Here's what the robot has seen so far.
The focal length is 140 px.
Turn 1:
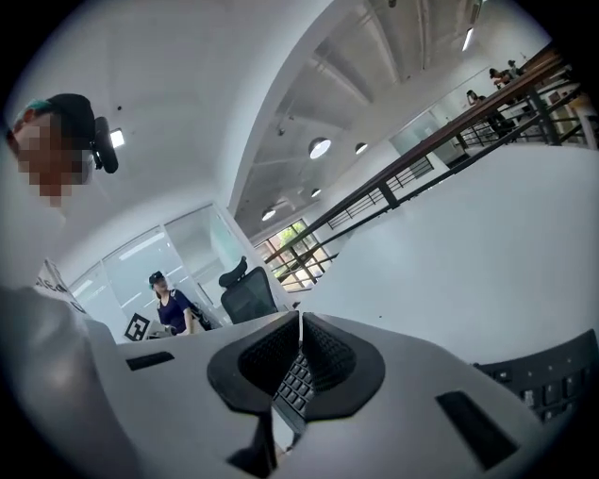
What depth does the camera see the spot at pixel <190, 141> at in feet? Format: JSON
{"result_ft": 6.0}
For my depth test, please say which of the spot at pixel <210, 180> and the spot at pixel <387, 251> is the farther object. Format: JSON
{"result": "spot at pixel <210, 180>"}
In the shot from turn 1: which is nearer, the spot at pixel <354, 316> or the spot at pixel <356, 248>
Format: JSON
{"result": "spot at pixel <354, 316>"}
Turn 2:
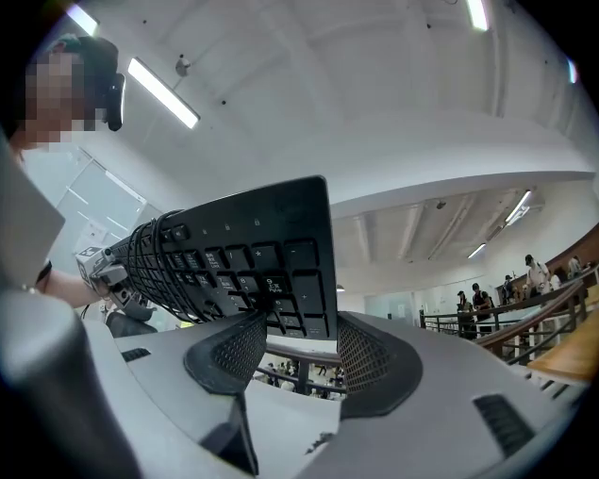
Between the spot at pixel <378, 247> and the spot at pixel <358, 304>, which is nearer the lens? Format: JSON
{"result": "spot at pixel <378, 247>"}
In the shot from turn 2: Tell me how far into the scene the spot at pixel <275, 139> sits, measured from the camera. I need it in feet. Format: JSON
{"result_ft": 6.1}
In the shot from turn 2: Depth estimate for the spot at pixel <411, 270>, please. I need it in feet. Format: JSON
{"result_ft": 17.5}
